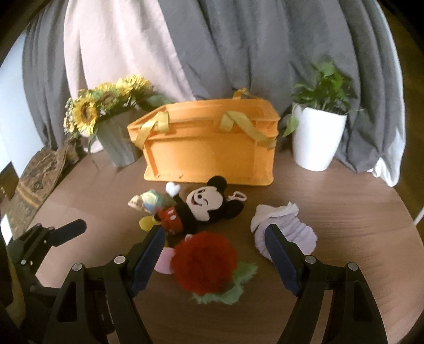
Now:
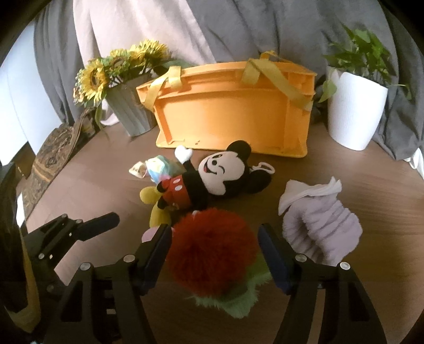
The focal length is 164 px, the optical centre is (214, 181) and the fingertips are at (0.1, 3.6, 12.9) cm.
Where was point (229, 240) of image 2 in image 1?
[219, 252]
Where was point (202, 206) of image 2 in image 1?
[192, 230]
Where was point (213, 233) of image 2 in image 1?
[208, 248]
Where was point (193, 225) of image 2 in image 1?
[191, 244]
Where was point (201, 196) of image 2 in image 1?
[191, 223]
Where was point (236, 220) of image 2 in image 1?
[222, 238]
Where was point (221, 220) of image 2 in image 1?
[211, 238]
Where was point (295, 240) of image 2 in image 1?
[264, 250]
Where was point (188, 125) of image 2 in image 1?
[172, 161]
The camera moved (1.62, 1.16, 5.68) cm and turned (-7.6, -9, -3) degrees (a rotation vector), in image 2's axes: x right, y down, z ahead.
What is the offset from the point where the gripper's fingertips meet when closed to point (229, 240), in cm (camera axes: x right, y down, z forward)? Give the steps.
Same point in image 1: (219, 252)
Lens distortion: too large to triangulate
Depth: about 11.0 cm
Right of the camera = (x - centre x) * depth / focal length = (229 - 214) * 11.0 / 164 = 1.0 cm
Down from the camera = (y - centre y) * depth / focal length = (240 - 181) * 11.0 / 164 = 4.0 cm
Offset = (right, down, depth) - fingertips = (1.0, 4.0, 11.0) - (0.1, 3.6, 12.9) = (0.9, 0.4, -1.9) cm
Between the fingers? yes
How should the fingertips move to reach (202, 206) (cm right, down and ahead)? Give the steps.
Same point in image 1: (192, 230)
Lens distortion: small
With the camera's turn undone = (192, 230) rotated by (7.6, 9, 3) degrees = (216, 206)
Parallax in x = 216 - 202 = 14 px
Pixels from centre = 216 - 214 = 2 px
Depth = (focal length * move right - pixels from centre * move ahead) / parallax = (164 * 1.62 - 2 * 5.68) / 14 = (265.68 - 11.36) / 14 = 254.32 / 14 = 18.2 cm
Right of the camera = (x - centre x) * depth / focal length = (202 - 214) * 18.2 / 164 = -1.3 cm
Down from the camera = (y - centre y) * depth / focal length = (206 - 181) * 18.2 / 164 = 2.8 cm
Offset = (right, down, depth) - fingertips = (-1.3, 2.8, 18.2) - (0.1, 3.6, 12.9) = (-1.4, -0.8, 5.3) cm
Between the fingers? no
